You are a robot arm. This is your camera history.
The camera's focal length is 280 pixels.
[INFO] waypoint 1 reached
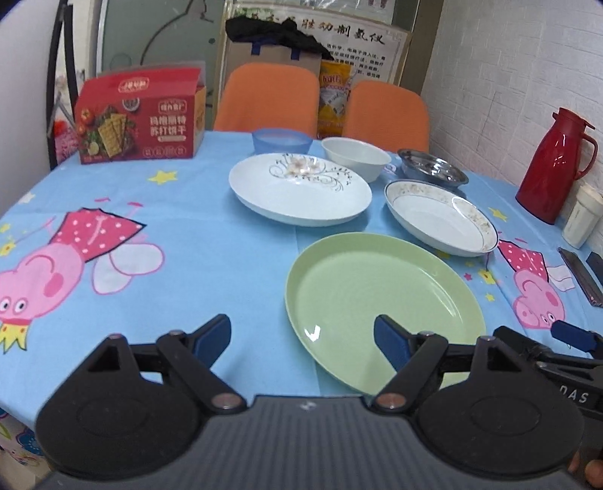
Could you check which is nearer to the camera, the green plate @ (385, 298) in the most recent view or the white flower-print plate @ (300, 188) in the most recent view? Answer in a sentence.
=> Comparing the green plate @ (385, 298) in the most recent view and the white flower-print plate @ (300, 188) in the most recent view, the smaller distance from the camera belongs to the green plate.
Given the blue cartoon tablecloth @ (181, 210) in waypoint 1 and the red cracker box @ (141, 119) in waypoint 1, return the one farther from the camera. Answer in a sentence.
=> Of the blue cartoon tablecloth @ (181, 210) in waypoint 1 and the red cracker box @ (141, 119) in waypoint 1, the camera is farther from the red cracker box.
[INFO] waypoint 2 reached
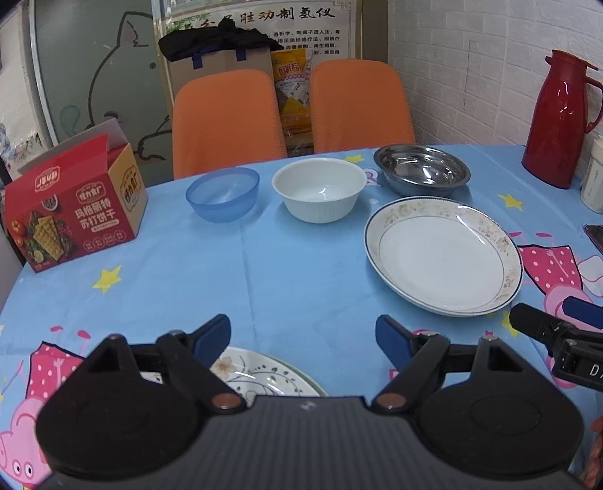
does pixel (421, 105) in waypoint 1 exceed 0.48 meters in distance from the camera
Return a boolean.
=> True
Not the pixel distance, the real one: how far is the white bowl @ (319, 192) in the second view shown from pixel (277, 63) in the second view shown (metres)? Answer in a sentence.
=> A straight line from the white bowl @ (319, 192) in the second view shown to pixel (277, 63) in the second view shown would be 0.974 meters long.
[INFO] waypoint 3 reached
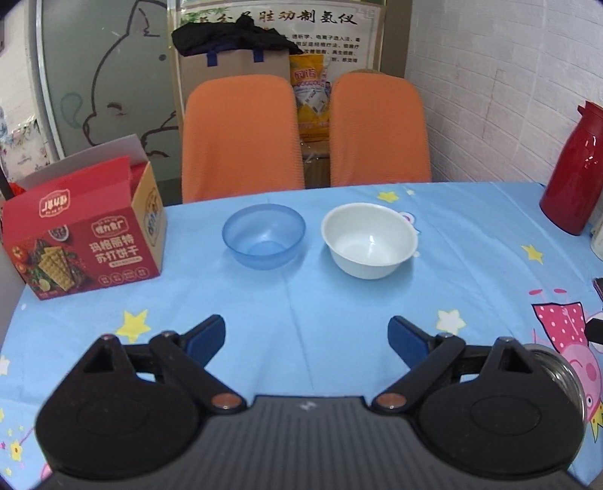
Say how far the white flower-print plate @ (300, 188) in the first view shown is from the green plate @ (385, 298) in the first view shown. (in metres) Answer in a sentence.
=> The white flower-print plate @ (300, 188) in the first view shown and the green plate @ (385, 298) in the first view shown sit about 0.202 meters from each other.
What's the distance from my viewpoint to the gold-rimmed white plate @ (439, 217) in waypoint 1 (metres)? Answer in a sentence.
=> The distance from the camera to the gold-rimmed white plate @ (439, 217) in waypoint 1 is 0.382 meters.
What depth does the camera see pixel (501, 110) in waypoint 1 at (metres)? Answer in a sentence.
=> The distance between the lens and pixel (501, 110) in waypoint 1 is 0.725 meters.
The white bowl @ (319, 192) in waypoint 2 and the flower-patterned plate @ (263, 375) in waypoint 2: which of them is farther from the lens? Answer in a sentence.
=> Comparing the flower-patterned plate @ (263, 375) in waypoint 2 and the white bowl @ (319, 192) in waypoint 2, the more distant object is the white bowl.
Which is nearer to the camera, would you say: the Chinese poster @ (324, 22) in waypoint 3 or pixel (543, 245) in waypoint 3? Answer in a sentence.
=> Out of the Chinese poster @ (324, 22) in waypoint 3 and pixel (543, 245) in waypoint 3, closest to the camera is pixel (543, 245) in waypoint 3.
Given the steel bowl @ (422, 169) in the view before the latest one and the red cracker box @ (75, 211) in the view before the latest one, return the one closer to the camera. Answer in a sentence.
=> Comparing the steel bowl @ (422, 169) in the view before the latest one with the red cracker box @ (75, 211) in the view before the latest one, the nearer to the camera is the red cracker box.
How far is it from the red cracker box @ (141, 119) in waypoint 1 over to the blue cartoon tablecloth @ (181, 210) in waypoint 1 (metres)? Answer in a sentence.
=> The real-world distance between the red cracker box @ (141, 119) in waypoint 1 and the blue cartoon tablecloth @ (181, 210) in waypoint 1 is approximately 0.205 meters.
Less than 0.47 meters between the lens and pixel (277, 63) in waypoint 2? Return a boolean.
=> False
